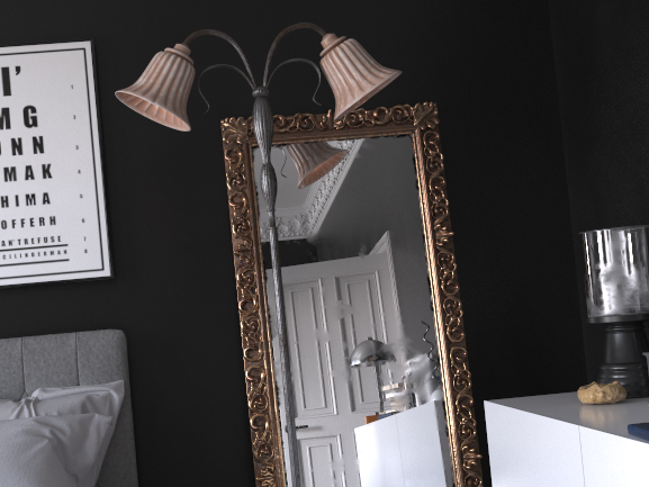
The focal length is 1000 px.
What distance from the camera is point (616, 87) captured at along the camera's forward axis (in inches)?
164

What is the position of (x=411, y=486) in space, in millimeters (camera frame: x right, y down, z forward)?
(371, 1050, 4332)

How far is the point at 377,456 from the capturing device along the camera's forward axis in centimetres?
433

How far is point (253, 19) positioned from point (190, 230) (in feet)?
3.29

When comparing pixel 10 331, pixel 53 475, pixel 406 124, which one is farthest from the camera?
pixel 406 124

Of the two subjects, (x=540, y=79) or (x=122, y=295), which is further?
(x=540, y=79)

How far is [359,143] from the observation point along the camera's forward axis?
14.9 ft

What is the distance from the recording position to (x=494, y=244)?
183 inches

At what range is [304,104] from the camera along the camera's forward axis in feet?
15.0

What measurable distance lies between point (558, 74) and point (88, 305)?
2.39 m

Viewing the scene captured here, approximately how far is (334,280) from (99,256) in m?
1.04

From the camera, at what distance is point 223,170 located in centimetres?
448

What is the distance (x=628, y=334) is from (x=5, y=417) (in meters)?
2.42

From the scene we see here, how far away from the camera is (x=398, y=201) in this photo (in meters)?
4.53

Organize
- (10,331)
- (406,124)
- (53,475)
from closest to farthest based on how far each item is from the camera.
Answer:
(53,475) → (10,331) → (406,124)

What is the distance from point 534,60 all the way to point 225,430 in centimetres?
221

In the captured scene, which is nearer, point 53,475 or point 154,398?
point 53,475

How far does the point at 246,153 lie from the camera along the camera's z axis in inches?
175

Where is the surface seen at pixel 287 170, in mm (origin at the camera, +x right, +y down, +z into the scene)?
(-168, -326, 4477)

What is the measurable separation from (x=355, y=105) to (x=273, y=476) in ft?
5.25

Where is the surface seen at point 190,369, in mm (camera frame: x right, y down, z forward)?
(-595, 561, 4390)

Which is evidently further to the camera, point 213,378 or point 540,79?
point 540,79

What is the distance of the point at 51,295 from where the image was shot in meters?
4.32
